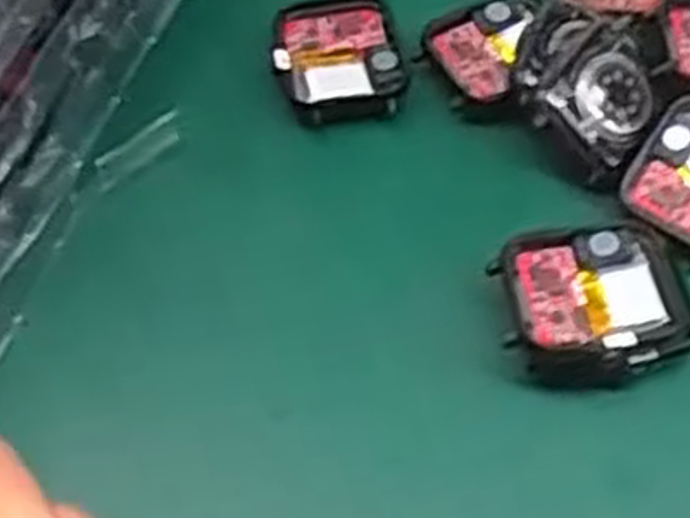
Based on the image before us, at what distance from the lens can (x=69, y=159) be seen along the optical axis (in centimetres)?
35.0

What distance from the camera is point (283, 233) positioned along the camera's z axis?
359 millimetres

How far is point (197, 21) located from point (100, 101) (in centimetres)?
4.0

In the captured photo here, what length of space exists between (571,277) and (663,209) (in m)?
0.041

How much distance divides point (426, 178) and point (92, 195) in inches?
3.76

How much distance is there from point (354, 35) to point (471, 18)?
0.036 metres

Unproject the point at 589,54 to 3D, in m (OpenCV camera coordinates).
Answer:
(0.070, -0.058, 0.346)

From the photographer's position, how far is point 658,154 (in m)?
0.346

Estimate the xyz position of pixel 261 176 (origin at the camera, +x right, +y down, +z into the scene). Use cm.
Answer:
(-2.4, -2.4, 36.3)

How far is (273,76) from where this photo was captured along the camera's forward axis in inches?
14.44

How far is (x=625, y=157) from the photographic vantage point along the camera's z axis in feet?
1.131

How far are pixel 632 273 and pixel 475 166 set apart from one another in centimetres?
6.2

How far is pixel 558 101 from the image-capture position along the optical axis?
0.342 metres

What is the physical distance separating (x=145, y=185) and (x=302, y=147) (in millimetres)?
47

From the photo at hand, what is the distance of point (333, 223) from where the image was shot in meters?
0.359

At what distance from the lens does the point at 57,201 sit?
1.155ft

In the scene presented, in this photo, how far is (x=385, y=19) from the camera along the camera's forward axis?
37.6 cm

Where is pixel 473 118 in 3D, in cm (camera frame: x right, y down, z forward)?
(3.8, -4.2, 36.3)
